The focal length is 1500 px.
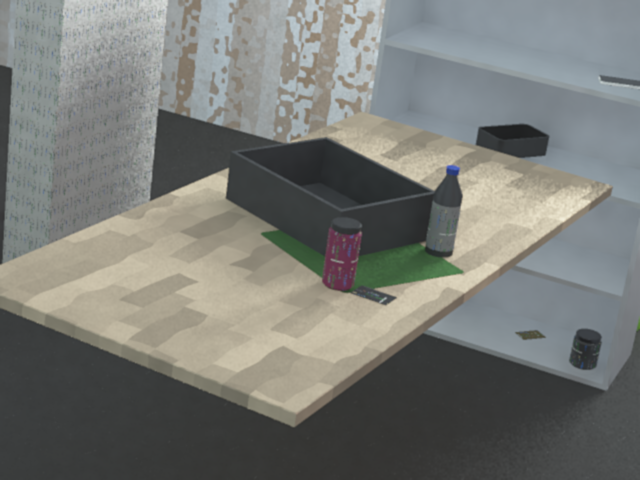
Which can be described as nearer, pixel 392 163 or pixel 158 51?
pixel 392 163

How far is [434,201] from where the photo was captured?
339.6cm

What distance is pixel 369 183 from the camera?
3629 mm

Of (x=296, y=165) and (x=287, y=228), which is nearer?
(x=287, y=228)

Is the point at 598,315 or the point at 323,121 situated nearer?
the point at 598,315

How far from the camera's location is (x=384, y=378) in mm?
4386

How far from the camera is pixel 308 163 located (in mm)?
3717

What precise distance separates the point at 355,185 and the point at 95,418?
95.4 cm

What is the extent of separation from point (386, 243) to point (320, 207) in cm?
19.1

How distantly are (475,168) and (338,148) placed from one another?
505 millimetres

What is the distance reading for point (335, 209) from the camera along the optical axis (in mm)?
3293

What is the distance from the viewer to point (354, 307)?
10.230 ft

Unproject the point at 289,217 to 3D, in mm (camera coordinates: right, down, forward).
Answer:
(-69, -51, 3419)

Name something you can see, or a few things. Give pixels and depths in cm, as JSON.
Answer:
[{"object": "bottle", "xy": [445, 215], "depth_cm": 338.7}]

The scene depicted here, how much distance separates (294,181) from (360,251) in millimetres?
410

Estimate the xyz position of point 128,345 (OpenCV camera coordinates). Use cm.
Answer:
(-36.0, 19.9, 283.1)

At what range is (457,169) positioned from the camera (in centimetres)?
336.8

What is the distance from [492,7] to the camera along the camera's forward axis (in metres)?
4.607
